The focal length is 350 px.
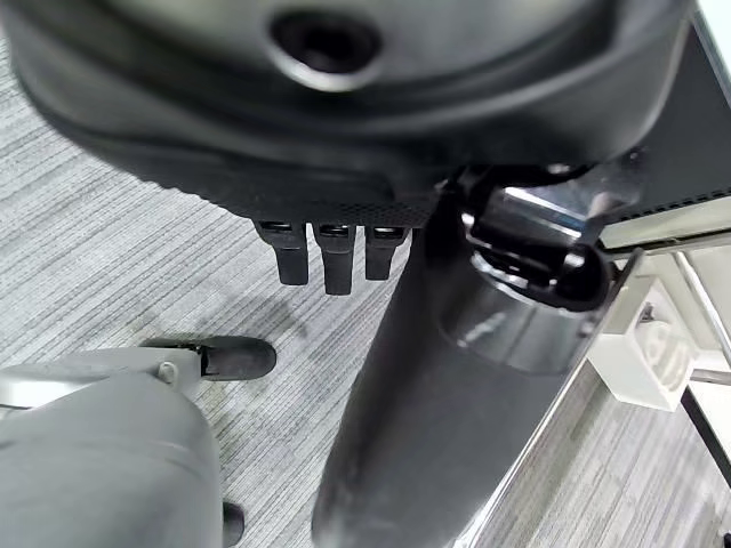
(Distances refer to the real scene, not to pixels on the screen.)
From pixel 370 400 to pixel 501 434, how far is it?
0.027 meters

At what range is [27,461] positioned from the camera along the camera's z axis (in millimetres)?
163

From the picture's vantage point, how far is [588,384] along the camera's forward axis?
926mm

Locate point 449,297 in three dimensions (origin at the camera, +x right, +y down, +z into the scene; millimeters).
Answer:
(12, 2, 60)

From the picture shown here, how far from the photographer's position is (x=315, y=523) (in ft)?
0.333

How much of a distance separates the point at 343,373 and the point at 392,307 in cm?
60.8

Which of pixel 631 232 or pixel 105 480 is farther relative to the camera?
pixel 631 232

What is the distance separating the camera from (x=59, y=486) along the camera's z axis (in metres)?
0.152

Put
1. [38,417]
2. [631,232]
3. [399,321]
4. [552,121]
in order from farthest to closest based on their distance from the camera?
[631,232], [38,417], [399,321], [552,121]

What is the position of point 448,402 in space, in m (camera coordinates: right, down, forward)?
(0.012, 0.022, 0.064)

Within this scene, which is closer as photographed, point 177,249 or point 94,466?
point 94,466

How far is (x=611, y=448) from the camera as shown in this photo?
95.6 cm

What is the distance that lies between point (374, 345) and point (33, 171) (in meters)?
0.659

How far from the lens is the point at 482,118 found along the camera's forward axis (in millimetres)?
48

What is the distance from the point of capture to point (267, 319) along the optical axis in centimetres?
60.2

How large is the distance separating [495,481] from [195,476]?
197 mm

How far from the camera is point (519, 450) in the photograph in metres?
0.070

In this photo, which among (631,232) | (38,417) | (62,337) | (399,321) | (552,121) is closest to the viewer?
(552,121)

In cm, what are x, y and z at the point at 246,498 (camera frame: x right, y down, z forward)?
(-22.5, 35.1, 57.5)

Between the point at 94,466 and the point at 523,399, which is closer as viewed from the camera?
the point at 523,399

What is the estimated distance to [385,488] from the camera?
0.076 m

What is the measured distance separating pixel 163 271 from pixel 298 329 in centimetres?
23.1
